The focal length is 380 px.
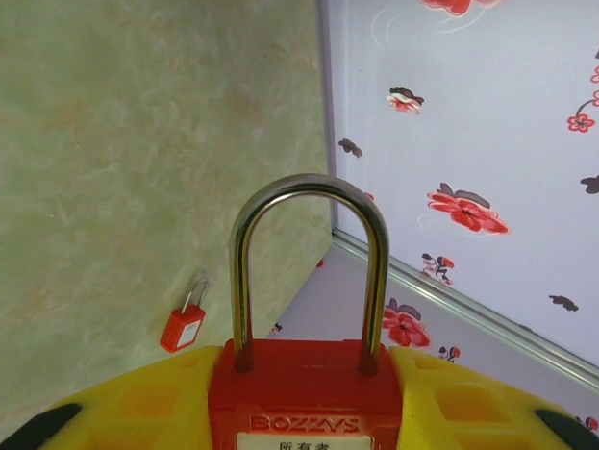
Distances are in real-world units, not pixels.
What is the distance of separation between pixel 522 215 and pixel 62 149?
0.512 metres

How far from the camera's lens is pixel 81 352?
1.059 ft

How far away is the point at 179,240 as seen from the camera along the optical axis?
36.8cm

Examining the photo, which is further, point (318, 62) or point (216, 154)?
point (318, 62)

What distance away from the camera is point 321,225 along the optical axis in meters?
0.717

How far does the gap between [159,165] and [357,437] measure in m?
0.272

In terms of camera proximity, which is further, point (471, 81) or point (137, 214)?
point (471, 81)

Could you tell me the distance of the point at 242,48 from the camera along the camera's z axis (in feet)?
1.043

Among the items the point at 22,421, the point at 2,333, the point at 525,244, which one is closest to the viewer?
the point at 2,333

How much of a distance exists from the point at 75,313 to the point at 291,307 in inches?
22.05

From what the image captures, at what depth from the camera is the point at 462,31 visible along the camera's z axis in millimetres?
347

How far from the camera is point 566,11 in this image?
29.1 cm

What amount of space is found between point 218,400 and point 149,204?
0.264 m

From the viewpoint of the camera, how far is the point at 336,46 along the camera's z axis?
1.445 feet

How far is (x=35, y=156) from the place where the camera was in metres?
0.215

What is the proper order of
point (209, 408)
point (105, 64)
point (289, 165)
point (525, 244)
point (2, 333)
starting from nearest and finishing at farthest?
point (209, 408)
point (105, 64)
point (2, 333)
point (289, 165)
point (525, 244)

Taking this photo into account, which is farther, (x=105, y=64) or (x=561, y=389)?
(x=561, y=389)

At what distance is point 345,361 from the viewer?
0.278 ft

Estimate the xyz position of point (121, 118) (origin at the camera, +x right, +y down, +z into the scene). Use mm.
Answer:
(-119, -71, 252)

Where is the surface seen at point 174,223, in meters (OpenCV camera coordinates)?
(-0.116, -0.001, 0.349)

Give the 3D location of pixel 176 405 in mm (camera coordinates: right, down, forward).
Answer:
(-22, 32, 66)

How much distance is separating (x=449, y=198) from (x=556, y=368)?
0.434 meters

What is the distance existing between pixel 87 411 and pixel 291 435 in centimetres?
3.8
